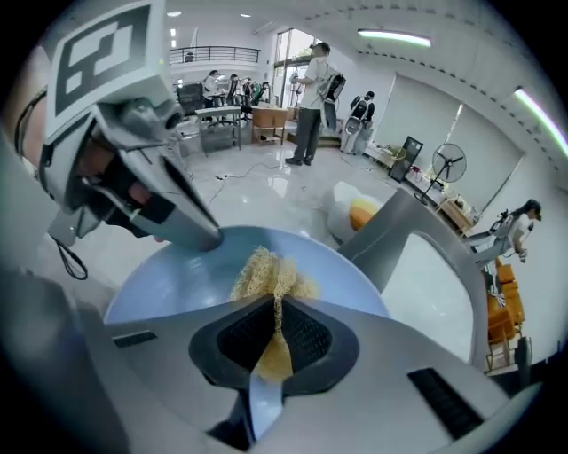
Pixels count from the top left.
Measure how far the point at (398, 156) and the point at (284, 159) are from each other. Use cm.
258 centimetres
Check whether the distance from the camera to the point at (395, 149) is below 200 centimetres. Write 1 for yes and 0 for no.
0
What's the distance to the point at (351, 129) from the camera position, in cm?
253 centimetres
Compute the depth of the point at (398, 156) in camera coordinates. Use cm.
221 centimetres
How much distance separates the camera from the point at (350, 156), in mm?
2846 millimetres
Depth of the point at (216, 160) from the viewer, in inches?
73 inches
